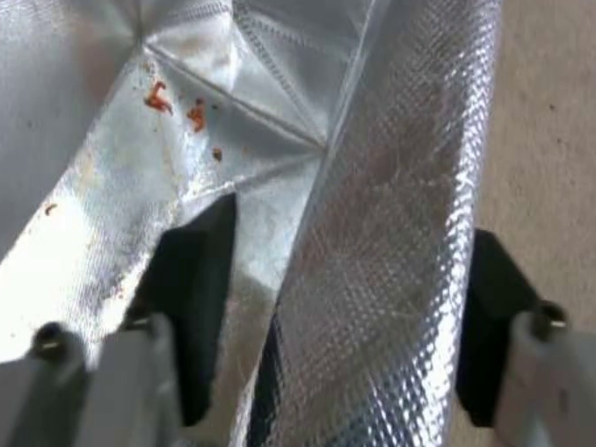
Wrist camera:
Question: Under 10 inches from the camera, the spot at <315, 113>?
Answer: No.

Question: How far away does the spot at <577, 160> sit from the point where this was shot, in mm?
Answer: 376 millimetres.

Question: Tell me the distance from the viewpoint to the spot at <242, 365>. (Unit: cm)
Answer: 28.2 centimetres.

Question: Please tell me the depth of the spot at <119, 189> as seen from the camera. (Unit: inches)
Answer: 12.2 inches.

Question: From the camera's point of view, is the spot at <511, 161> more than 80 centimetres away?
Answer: No.

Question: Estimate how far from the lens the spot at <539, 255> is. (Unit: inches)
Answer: 13.3 inches.

